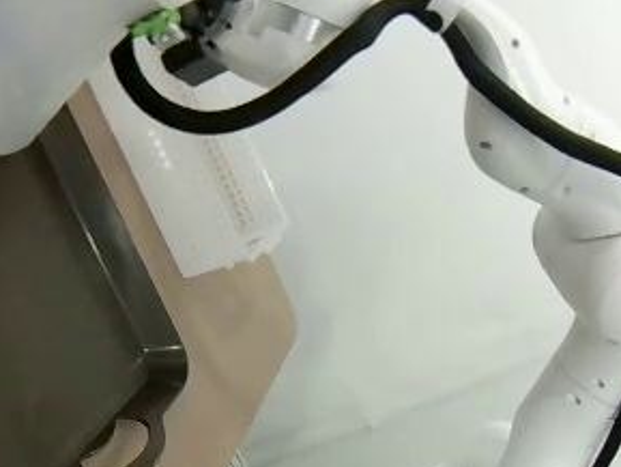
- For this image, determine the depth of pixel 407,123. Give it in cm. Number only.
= 161.4
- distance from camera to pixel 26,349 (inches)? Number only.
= 18.8
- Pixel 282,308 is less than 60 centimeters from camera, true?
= no
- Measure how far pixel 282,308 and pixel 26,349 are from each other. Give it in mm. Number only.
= 593
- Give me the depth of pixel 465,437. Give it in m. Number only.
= 1.747
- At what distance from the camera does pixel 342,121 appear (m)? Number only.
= 1.625
